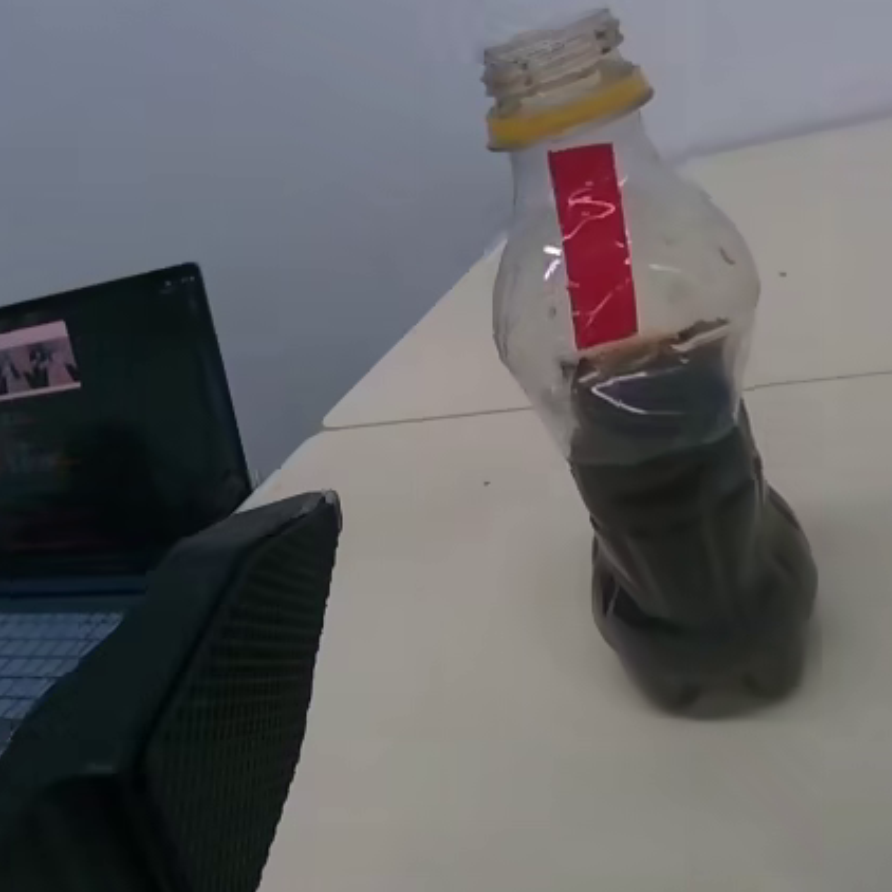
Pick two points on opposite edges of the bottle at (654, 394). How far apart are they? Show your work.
Real size ≈ 14.4 cm
Edge pixels: (534, 32), (755, 696)
Size in pixels = √((755 - 534)² + (696 - 32)²) = 700 px
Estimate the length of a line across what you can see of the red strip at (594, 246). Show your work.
Real size ≈ 1.2 cm
Edge pixels: (564, 251), (629, 241)
Size in pixels = √((629 - 564)² + (251 - 241)²) = 66 px
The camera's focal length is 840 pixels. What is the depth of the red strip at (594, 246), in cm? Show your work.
Depth = focal length · real size / size in pixels = 840 · 1.2 / 66 = 15.3 cm
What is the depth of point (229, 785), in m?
0.068
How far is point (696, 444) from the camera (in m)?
0.159
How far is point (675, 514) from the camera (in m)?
0.165
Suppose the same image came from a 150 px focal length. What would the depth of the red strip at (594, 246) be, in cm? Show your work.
Depth = focal length · real size / size in pixels = 150 · 1.2 / 66 = 2.7 cm
